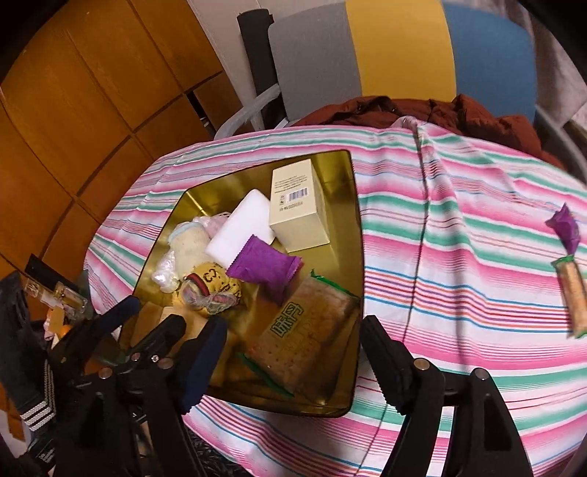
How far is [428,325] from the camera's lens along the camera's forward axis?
6.52 inches

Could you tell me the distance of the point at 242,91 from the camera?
3.820 ft

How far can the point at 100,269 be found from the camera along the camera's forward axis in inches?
16.92

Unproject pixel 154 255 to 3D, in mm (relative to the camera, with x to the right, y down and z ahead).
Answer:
(-196, -2, 279)

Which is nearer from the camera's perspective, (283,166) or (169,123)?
(283,166)

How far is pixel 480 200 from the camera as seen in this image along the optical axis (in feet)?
0.692

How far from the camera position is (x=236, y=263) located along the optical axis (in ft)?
0.735

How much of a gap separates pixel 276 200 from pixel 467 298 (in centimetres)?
21.7

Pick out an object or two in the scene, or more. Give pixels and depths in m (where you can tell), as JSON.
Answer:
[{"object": "cracker packet", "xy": [305, 330], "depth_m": 0.175}, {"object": "tablecloth", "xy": [459, 239], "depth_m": 0.185}, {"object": "purple wrapped sweet", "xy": [565, 228]}, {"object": "cracker bar", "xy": [572, 294]}]

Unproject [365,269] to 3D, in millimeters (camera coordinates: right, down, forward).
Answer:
(72, 12, 215)

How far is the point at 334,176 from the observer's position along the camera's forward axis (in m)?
0.287

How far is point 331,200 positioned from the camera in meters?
0.283

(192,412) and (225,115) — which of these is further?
(225,115)

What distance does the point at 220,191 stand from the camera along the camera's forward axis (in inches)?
13.35

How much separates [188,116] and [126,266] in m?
0.970

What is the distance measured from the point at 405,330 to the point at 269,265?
0.140 meters

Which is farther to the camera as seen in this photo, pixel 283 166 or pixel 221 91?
pixel 221 91

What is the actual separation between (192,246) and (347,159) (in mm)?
214
